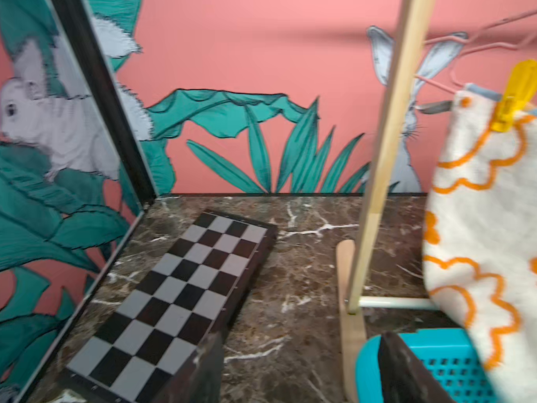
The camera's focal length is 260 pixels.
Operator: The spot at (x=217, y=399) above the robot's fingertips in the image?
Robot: no
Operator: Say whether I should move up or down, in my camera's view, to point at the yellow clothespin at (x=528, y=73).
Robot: up
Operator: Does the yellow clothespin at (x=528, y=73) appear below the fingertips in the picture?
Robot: no
